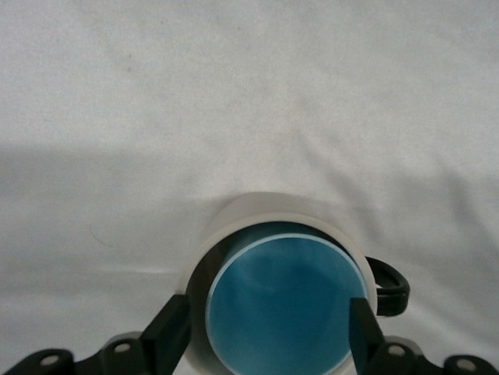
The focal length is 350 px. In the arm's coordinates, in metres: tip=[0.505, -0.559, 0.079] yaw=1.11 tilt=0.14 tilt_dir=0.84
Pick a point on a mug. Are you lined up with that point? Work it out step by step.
Mug: pixel (255, 268)
Where the gripper would land: (262, 273)
Offset right in the image ≈ -0.004 m
Offset up in the image ≈ 0.003 m
Image right, in the arm's axes = (cos(yaw), sin(yaw)) = (cos(1.11), sin(1.11)) = (0.445, 0.896)
Image up, in the arm's axes = (-sin(yaw), cos(yaw)) = (-0.896, 0.445)
Move = offset right * image right + offset up * image up = -0.004 * (0.445, 0.896) + 0.003 * (-0.896, 0.445) = (-0.004, -0.002) m
New position = tip + move = (0.505, -0.559) + (-0.004, -0.002) = (0.501, -0.561) m
Length of the move = sqrt((-0.004)^2 + (-0.002)^2) = 0.004 m
Lined up (within 0.02 m)? 0.004 < 0.02, so yes
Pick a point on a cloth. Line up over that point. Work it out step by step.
Cloth: pixel (403, 98)
Where the gripper would land: (262, 273)
Offset right in the image ≈ 0.102 m
Offset up in the image ≈ 0.111 m
Image right, in the arm's axes = (cos(yaw), sin(yaw)) = (cos(1.11), sin(1.11)) = (0.445, 0.896)
Image up, in the arm's axes = (-sin(yaw), cos(yaw)) = (-0.896, 0.445)
Move = offset right * image right + offset up * image up = 0.102 * (0.445, 0.896) + 0.111 * (-0.896, 0.445) = (-0.054, 0.141) m
New position = tip + move = (0.505, -0.559) + (-0.054, 0.141) = (0.451, -0.418) m
Length of the move = sqrt((-0.054)^2 + 0.141^2) = 0.151 m
Lined up before moving (within 0.02 m)? 0.151 >= 0.02, so no
